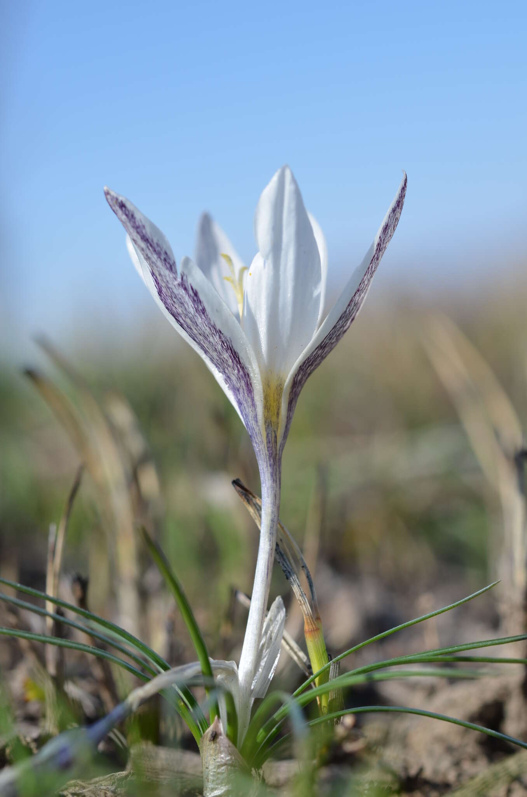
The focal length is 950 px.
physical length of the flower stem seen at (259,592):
33 mm.
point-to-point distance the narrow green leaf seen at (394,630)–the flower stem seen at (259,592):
16 mm.
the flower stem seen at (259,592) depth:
111 mm.
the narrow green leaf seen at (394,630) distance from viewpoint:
107 mm.
